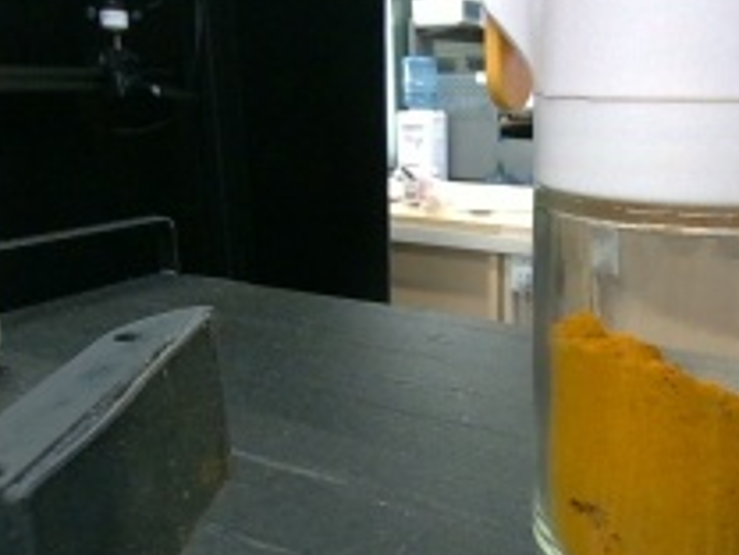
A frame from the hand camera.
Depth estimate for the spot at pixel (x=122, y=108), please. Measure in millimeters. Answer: Approx. 1375 millimeters
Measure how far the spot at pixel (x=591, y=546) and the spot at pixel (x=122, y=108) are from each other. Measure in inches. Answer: Approx. 53.5 inches
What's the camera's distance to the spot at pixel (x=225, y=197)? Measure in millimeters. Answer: Approx. 1416 millimeters
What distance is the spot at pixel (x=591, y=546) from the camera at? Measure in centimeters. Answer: Approx. 13.4 centimeters
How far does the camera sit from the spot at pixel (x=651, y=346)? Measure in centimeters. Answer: Approx. 11.9 centimeters
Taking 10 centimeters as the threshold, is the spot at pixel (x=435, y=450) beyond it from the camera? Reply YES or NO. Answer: YES
